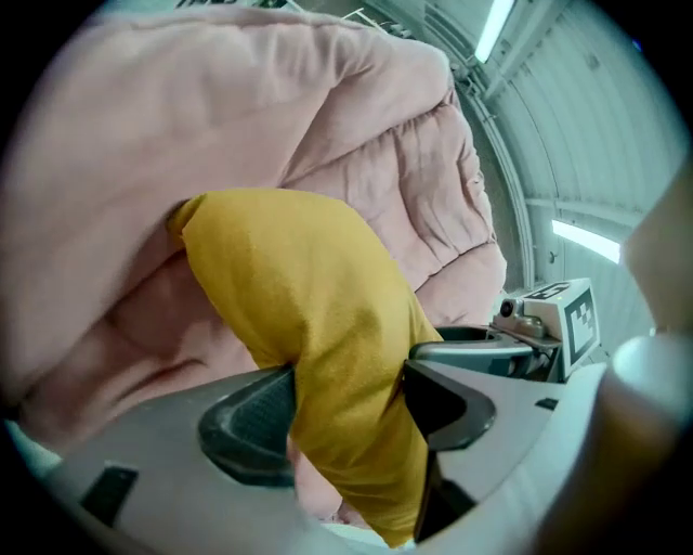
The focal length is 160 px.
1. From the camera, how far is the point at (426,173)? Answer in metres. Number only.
0.273
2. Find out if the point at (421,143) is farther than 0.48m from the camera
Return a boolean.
False
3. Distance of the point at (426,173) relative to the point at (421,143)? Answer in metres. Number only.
0.060
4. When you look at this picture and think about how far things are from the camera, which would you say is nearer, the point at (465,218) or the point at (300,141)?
point at (300,141)
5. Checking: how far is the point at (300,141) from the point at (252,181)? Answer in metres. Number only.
0.085
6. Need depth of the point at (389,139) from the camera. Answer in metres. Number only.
0.239
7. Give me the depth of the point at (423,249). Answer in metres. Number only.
0.370
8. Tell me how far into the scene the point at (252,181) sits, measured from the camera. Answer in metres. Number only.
0.151
